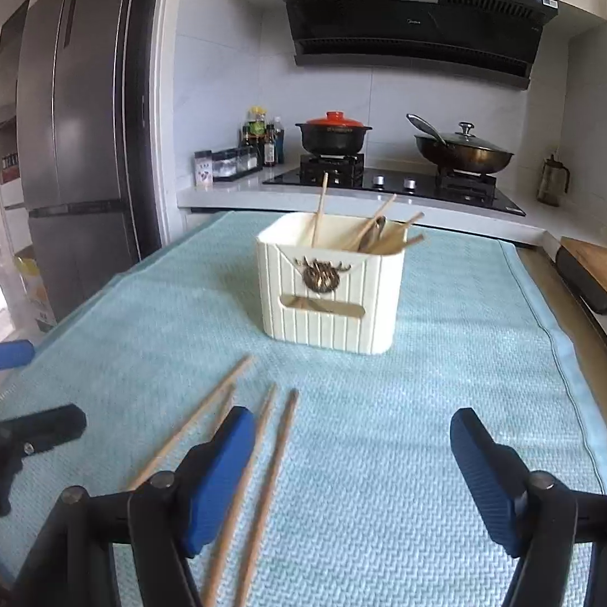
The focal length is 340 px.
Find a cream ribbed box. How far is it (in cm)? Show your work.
Position in the image: (358, 324)
Edge pixels: (259, 275), (399, 289)
Apparent size = sqrt((399 - 259)**2 + (289 - 275)**2) = 141 px
Physical size ~ 15.5 cm
Distance = focal length * physical size / apparent size = 340 * 15.5 / 141 = 37.4 cm
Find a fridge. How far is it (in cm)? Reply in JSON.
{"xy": [90, 144], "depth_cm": 76.2}
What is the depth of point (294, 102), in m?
1.185
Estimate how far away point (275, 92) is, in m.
1.169
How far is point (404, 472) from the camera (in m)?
0.268
